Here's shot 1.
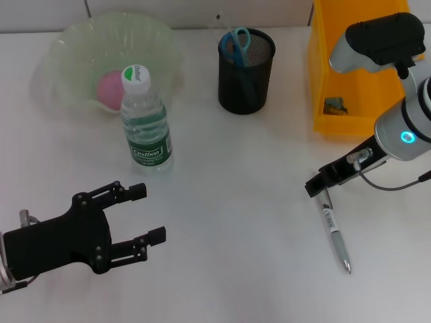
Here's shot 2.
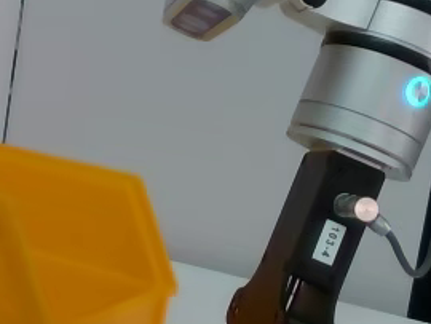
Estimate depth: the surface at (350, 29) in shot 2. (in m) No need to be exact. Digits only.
0.45
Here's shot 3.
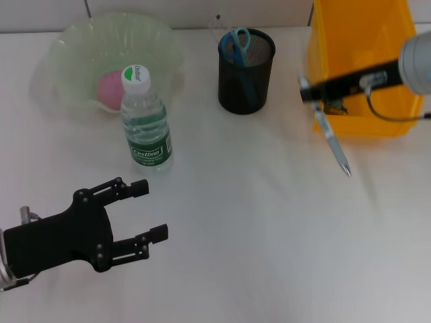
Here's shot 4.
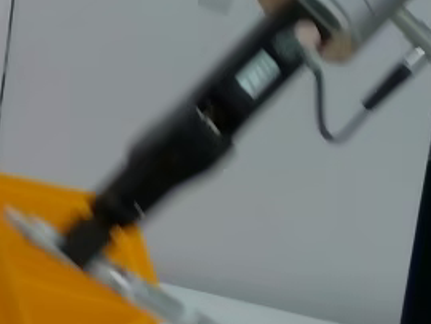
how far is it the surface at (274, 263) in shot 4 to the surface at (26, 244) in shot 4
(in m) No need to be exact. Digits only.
0.34
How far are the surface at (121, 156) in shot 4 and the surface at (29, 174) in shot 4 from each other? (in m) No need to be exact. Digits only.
0.10
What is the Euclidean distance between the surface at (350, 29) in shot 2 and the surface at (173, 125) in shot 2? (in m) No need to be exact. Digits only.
0.47
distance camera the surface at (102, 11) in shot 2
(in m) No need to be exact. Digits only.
0.92
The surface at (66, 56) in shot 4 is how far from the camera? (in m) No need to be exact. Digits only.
0.92
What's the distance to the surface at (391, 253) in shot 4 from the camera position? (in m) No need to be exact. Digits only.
0.87
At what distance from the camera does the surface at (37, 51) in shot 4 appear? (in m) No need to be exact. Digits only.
0.93
